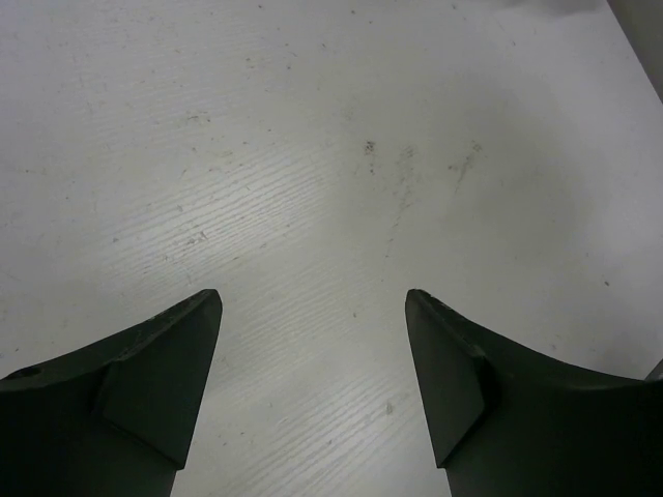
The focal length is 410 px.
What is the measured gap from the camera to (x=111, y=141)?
21.8cm

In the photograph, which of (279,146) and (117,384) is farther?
(279,146)

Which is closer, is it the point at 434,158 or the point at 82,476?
the point at 82,476

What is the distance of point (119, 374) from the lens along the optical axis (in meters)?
0.079

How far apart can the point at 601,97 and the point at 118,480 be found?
1.624 ft

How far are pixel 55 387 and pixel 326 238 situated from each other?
0.200 metres

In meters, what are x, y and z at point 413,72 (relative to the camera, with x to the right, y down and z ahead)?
(0.070, -0.141, 0.311)

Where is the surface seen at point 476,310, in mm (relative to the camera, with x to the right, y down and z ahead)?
(109, 40, 288)

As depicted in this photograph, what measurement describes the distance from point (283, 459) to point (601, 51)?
1.611 ft

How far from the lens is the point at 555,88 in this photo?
0.375 m

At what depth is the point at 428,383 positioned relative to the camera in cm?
12.0

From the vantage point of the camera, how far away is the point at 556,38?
392 mm

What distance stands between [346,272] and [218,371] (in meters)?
0.096

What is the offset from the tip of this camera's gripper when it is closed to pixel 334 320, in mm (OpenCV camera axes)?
(11, 24, 96)

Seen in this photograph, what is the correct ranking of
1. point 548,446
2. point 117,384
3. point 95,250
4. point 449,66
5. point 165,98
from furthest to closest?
point 449,66 > point 165,98 > point 95,250 > point 117,384 > point 548,446

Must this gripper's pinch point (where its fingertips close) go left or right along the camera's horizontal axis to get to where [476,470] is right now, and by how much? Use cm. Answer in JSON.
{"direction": "right", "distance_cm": 3.6}

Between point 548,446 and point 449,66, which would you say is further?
point 449,66

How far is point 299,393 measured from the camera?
22.9cm

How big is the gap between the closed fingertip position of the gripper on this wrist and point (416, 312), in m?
0.039

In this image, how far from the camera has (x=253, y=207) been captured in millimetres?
241

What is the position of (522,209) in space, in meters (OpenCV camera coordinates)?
(0.161, -0.036, 0.326)

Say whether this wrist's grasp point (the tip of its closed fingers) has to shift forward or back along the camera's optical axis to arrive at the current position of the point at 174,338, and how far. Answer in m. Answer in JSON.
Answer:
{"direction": "back", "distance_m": 0.043}

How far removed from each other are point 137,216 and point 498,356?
194mm

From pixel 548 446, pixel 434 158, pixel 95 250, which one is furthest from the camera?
pixel 434 158

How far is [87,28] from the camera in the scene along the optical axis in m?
0.225

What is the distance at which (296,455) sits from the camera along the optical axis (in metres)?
0.222

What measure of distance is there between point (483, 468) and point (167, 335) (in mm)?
78
